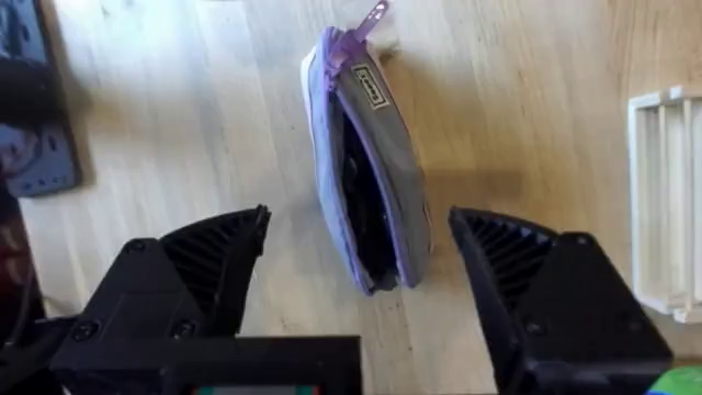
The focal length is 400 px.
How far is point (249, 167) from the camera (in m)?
0.391
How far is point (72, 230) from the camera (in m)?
0.405
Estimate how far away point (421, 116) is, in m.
0.378
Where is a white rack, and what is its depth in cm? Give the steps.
Pixel: (669, 198)
Endpoints: (664, 91), (664, 314)
Span in pixels = 314 − 91 = 223 px
Real span ≈ 18.4 cm
Depth = focal length × real span ÷ span in pixels = 400 × 18.4 ÷ 223 = 33.0 cm
